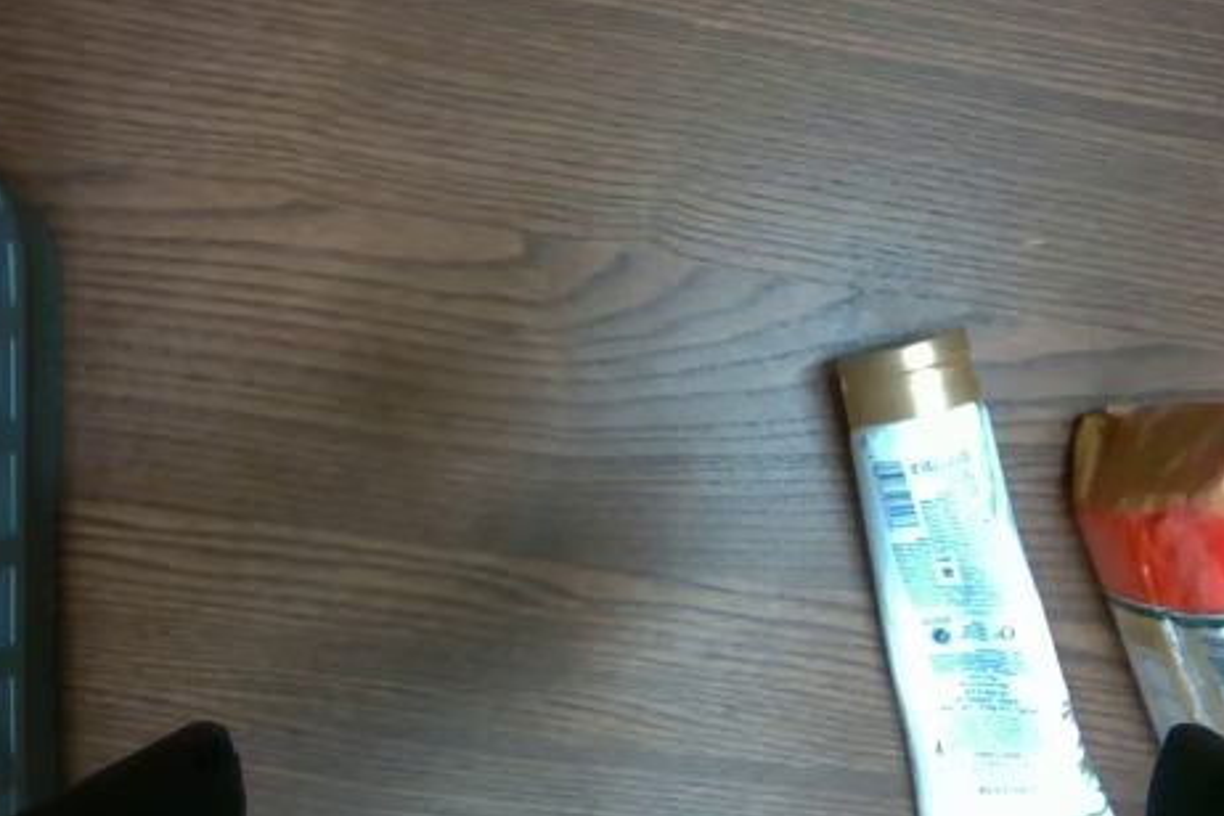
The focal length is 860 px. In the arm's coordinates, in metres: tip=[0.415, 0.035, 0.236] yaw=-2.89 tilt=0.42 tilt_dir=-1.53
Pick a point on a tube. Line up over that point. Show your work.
Tube: pixel (1010, 798)
Going straight down, the gripper lands at: (620, 529)
Error right in the image ≈ 0.145 m
Error up in the image ≈ -0.095 m
Image right, in the arm's axes = (cos(yaw), sin(yaw)) = (cos(-2.89), sin(-2.89)) = (-0.969, -0.249)
Image up, in the arm's axes = (-sin(yaw), cos(yaw)) = (0.249, -0.969)
Move = error right × image right + error up × image up = 0.145 × (-0.969, -0.249) + (-0.095) × (0.249, -0.969) = (-0.164, 0.056) m
Goal = tip + move = (0.415, 0.035) + (-0.164, 0.056) = (0.251, 0.091) m
Length of the move = √((-0.164)² + 0.056²) = 0.173 m
Lined up already (within 0.02 m)? 0.173 ≥ 0.02, so no
